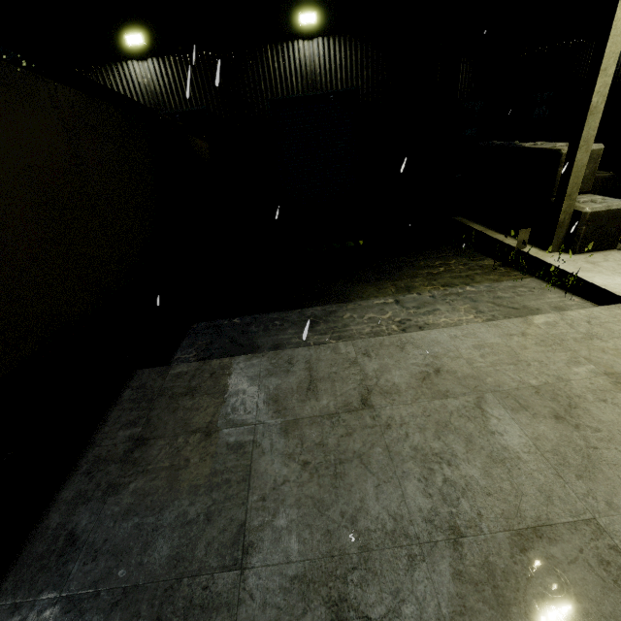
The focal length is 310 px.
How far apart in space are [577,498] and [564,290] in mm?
5091

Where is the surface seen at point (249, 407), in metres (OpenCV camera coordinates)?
(-0.68, 1.08, 3.47)

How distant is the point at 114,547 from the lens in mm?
2361

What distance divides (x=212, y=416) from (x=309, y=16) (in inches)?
440

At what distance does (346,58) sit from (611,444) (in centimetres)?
1145

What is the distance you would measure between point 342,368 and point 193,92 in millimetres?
10397

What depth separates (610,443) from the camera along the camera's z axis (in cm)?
264

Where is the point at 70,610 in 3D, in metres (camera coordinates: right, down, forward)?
(-1.59, 1.99, 2.06)

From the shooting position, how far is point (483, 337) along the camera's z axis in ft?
13.4

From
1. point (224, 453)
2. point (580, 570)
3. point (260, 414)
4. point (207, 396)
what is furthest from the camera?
point (207, 396)

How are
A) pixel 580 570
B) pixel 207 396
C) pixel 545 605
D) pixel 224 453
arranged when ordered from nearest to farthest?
1. pixel 545 605
2. pixel 580 570
3. pixel 224 453
4. pixel 207 396

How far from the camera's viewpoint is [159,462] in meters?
2.97

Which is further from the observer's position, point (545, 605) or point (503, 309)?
point (503, 309)

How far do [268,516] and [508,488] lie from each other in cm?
189

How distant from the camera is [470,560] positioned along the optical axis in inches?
80.9

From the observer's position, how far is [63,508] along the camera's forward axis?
8.77ft

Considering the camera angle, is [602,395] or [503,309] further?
[503,309]

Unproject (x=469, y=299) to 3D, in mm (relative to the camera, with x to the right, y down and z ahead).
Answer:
(3157, -222, 6180)

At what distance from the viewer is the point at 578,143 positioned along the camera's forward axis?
5742 millimetres

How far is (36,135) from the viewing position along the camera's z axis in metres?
3.18

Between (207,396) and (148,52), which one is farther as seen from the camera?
(148,52)

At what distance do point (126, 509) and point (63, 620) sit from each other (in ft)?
2.24

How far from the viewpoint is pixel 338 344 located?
14.1 ft
